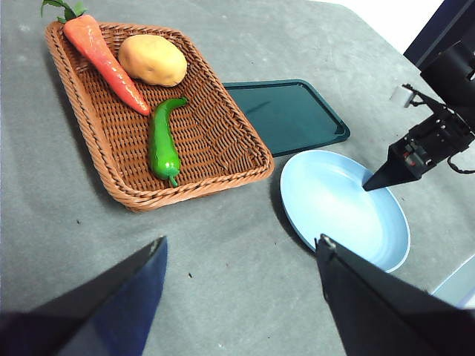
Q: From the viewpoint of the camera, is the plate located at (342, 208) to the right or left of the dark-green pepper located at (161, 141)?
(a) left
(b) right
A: (b)
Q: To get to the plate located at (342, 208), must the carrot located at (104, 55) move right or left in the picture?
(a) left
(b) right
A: (b)
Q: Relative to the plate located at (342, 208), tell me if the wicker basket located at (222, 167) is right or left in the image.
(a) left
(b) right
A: (a)
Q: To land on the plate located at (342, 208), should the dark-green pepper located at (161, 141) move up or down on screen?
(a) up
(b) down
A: (b)
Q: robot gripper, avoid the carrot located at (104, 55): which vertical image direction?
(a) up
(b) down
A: (b)
